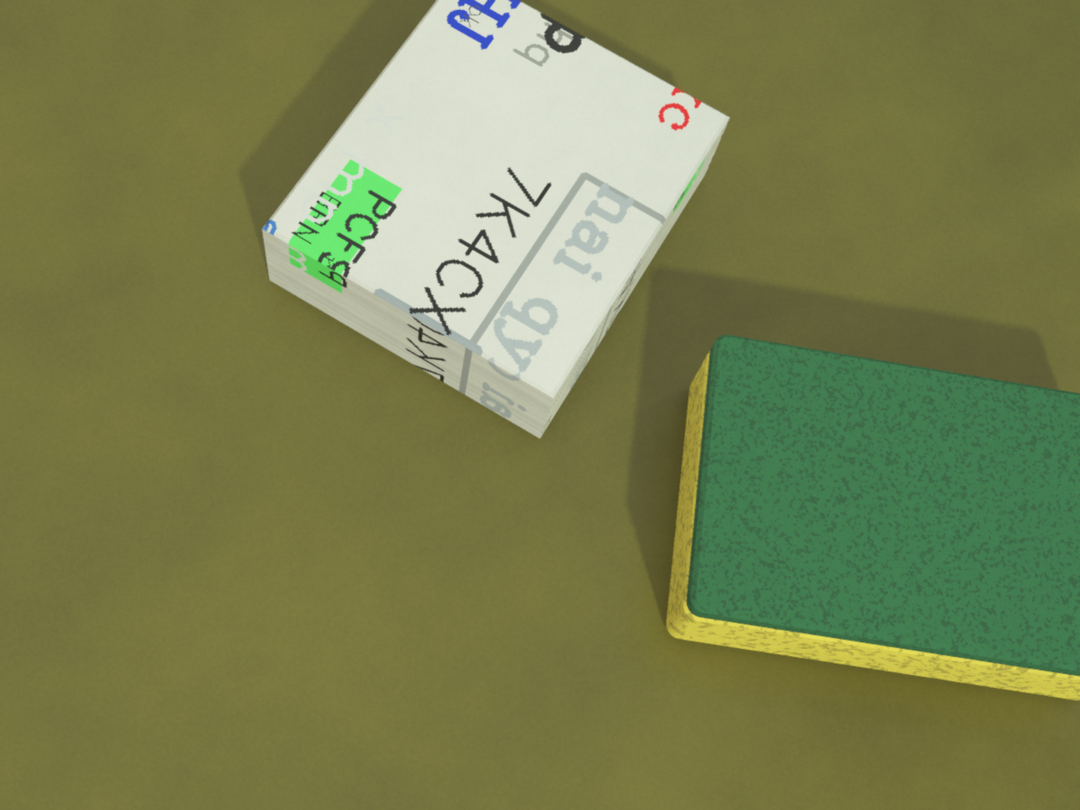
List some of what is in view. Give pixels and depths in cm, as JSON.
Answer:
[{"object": "box", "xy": [493, 202], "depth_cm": 32.1}]

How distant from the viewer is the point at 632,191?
32.6 centimetres

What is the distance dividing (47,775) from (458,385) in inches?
4.73

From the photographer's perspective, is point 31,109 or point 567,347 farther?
point 31,109

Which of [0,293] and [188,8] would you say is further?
[188,8]

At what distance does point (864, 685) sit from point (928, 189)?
0.426 feet

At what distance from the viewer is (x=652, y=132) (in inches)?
13.06

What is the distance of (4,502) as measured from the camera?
1.024 feet

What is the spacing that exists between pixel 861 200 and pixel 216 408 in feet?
0.551

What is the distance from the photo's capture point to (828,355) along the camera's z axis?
0.315m

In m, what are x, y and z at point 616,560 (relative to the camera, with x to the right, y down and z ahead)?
(0.017, 0.035, 0.323)

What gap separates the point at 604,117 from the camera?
0.332 m

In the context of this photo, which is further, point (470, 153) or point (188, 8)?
point (188, 8)

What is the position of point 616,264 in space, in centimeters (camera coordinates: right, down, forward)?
(1.7, -3.1, 31.9)

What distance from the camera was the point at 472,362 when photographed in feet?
1.027

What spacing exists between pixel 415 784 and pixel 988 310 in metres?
0.181

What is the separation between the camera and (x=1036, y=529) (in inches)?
12.04

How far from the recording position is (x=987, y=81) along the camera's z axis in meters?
0.381
